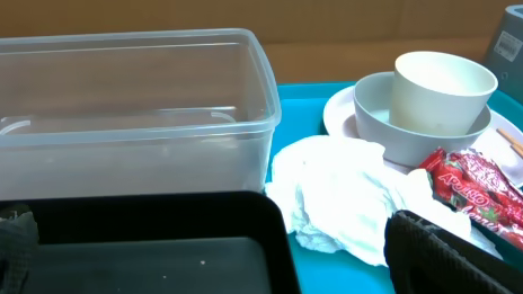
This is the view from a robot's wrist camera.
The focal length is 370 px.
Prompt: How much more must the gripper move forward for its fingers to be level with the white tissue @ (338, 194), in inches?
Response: 5.5

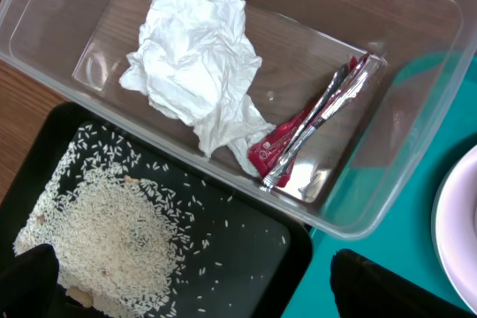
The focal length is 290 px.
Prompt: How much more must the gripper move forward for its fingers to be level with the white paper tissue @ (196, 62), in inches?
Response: 8.2

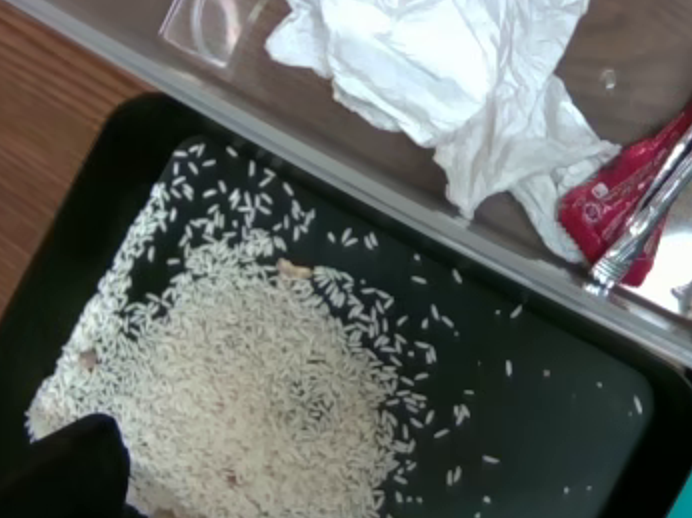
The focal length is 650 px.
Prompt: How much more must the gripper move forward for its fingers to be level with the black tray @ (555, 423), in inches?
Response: 5.6

